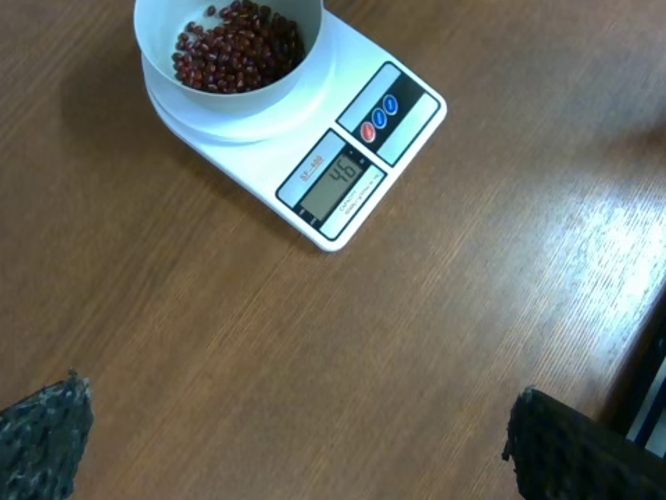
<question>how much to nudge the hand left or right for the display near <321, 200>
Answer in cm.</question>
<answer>right by 1.0</answer>
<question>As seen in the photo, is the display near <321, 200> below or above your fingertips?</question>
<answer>above</answer>
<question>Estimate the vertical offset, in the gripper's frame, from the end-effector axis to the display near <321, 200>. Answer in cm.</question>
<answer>down by 4.0</answer>
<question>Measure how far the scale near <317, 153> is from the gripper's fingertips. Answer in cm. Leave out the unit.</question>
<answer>26.0</answer>
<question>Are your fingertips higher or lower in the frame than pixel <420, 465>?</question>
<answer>higher</answer>
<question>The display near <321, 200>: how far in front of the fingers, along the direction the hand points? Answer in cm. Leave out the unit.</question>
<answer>24.0</answer>
